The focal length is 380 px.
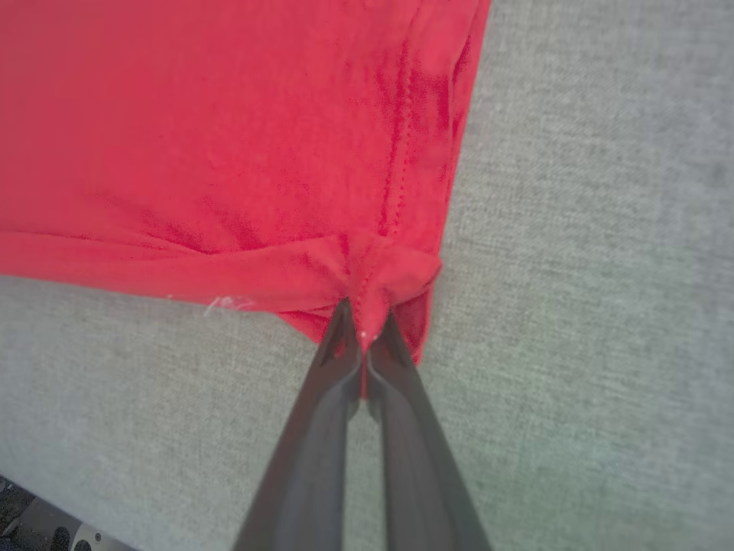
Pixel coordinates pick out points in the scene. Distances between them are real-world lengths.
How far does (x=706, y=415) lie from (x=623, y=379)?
0.020 meters

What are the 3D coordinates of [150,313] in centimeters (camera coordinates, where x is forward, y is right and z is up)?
(12.4, -7.3, -1.3)

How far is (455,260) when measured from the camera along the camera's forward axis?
4.09 inches

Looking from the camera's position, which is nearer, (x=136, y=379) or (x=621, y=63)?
(x=621, y=63)

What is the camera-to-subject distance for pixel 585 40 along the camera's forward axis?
103 millimetres

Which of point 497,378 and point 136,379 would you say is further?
point 136,379

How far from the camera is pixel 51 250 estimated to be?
135mm

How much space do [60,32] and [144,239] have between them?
0.094 metres

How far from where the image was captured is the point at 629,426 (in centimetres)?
9.3

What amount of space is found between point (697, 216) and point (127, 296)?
167 millimetres

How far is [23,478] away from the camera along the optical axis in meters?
0.136

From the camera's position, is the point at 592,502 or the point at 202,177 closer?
the point at 592,502

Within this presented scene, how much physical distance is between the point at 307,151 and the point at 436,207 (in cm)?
4.3

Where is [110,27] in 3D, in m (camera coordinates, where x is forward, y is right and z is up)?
(0.132, -0.095, 0.092)

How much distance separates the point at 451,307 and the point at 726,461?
72mm

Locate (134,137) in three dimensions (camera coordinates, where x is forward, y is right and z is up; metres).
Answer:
(0.129, -0.082, 0.049)

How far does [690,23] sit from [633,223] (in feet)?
0.187

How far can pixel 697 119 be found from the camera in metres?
0.096

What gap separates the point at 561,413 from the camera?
0.097 m

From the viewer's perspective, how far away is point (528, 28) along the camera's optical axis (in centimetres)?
10.6

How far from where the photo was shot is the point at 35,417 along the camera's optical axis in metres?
0.134
